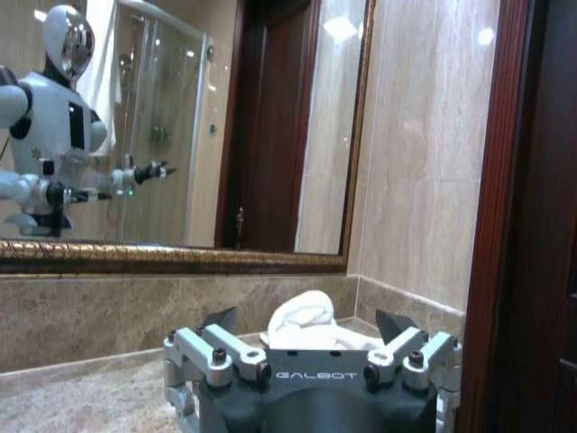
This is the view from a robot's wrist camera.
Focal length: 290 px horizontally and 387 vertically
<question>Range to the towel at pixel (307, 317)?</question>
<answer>Depth: 0.750 m.</answer>
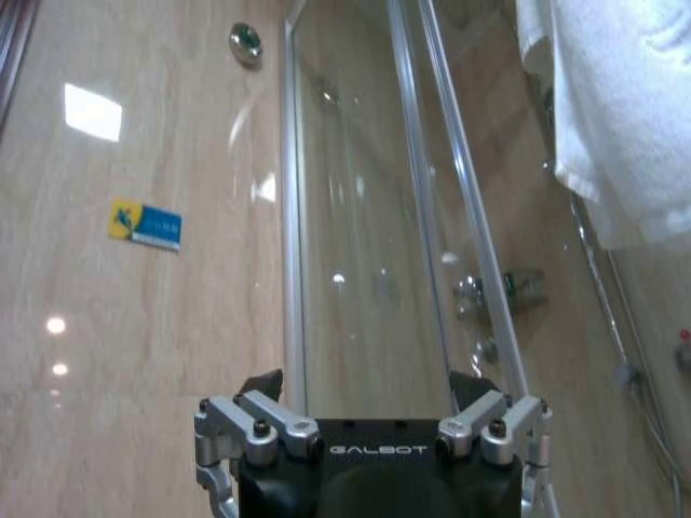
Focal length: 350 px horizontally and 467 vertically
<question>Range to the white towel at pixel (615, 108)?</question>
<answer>Depth: 0.334 m.</answer>
